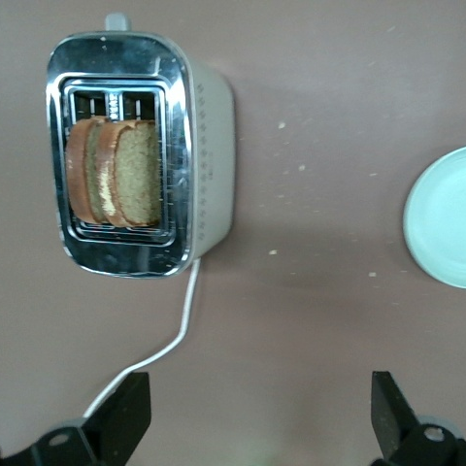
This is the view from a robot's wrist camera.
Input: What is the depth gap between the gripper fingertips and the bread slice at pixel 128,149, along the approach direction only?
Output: 0.201m
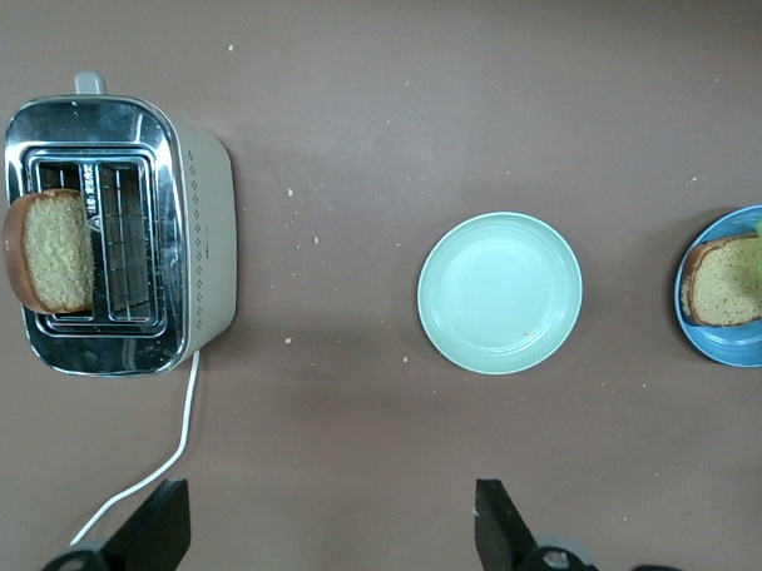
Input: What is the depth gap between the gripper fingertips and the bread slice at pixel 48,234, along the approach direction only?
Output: 0.241m
